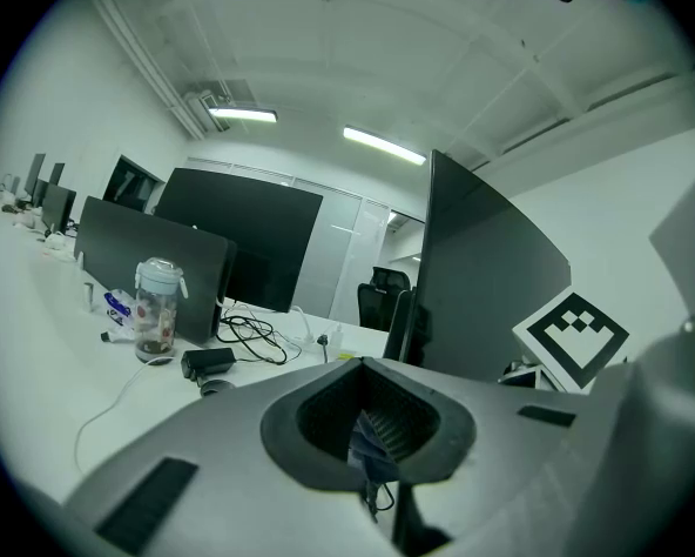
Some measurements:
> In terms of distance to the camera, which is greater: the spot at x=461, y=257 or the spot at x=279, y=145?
The spot at x=279, y=145
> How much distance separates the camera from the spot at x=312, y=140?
258 cm
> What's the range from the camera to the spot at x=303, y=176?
260 cm
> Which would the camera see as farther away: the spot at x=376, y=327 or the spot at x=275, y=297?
The spot at x=376, y=327
